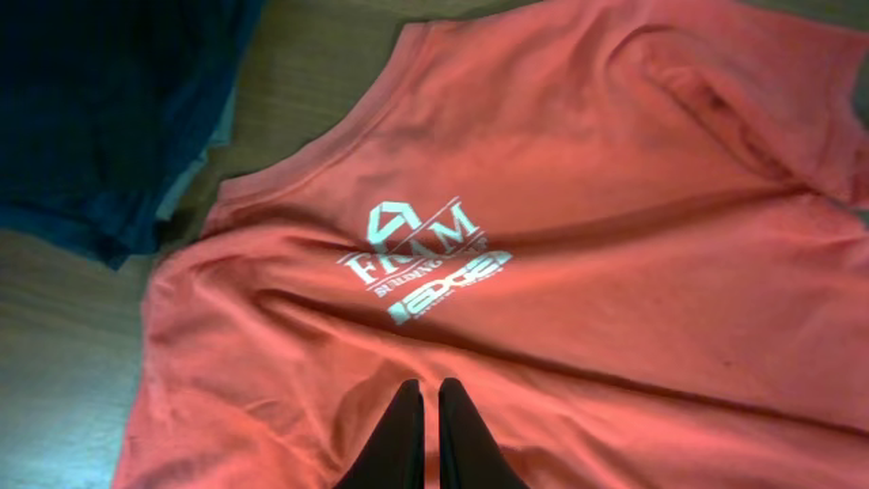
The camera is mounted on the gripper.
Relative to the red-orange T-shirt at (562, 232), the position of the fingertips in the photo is lower.
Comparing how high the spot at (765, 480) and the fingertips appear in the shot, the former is lower.
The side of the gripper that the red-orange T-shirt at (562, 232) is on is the right.
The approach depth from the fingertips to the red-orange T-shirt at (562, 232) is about 9 inches.
